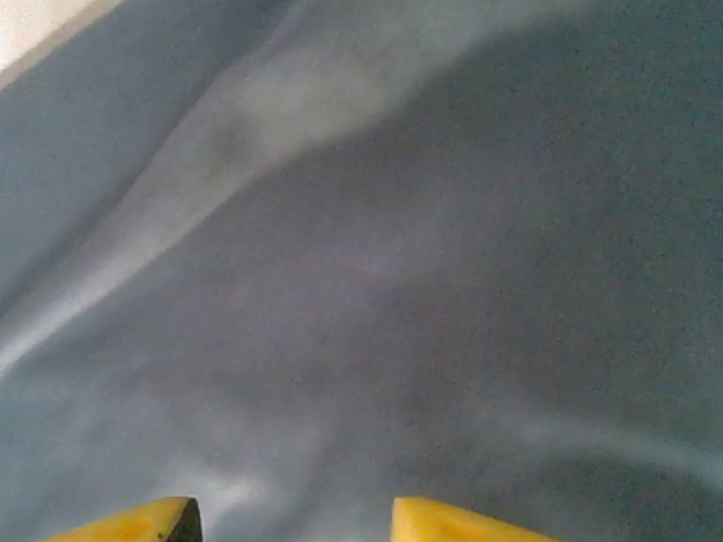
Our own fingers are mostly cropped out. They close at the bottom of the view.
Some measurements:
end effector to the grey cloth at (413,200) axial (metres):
0.035
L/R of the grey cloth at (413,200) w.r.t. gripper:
right
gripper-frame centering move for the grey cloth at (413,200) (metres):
0.020 to the right / 0.039 up
